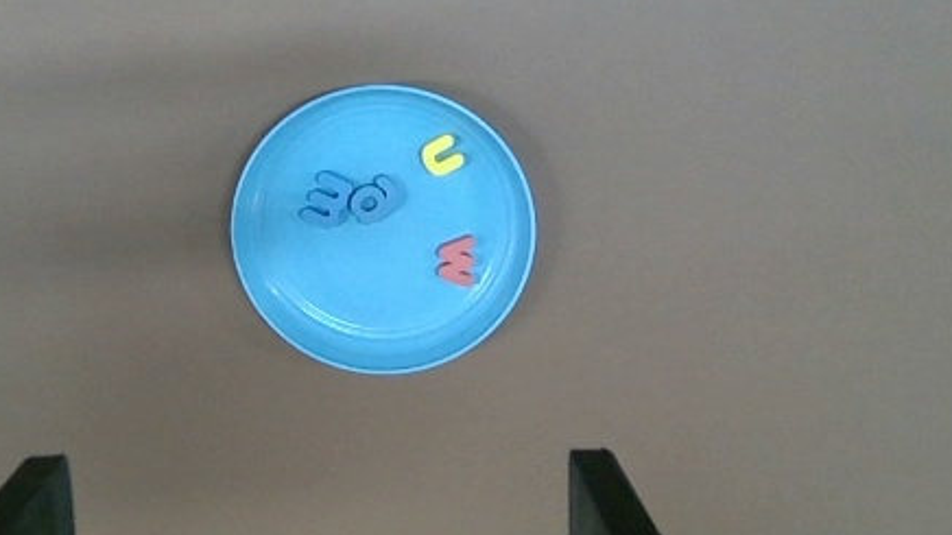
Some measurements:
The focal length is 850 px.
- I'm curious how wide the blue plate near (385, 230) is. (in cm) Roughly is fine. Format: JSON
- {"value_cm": 20}
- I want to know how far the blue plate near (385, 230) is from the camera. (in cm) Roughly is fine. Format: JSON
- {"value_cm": 57}
